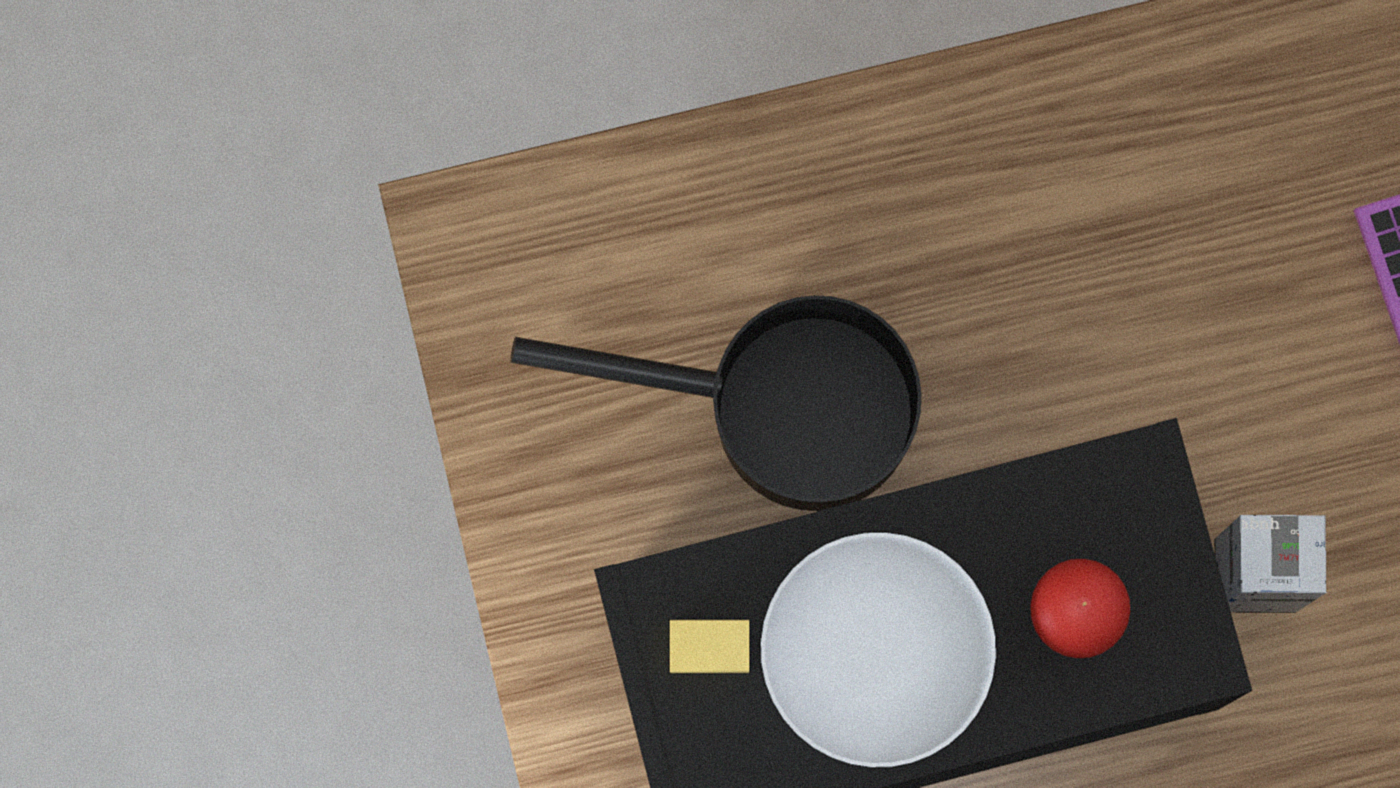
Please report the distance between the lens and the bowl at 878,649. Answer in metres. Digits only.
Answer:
3.41
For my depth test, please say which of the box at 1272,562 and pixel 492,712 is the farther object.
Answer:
pixel 492,712
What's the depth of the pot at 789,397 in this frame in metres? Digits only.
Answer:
3.69
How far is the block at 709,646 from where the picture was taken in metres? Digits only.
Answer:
3.40
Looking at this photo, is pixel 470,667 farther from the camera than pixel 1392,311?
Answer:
Yes.
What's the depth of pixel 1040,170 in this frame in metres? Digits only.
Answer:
3.72
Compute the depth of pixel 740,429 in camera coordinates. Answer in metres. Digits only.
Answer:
3.68
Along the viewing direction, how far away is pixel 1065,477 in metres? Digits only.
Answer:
3.43
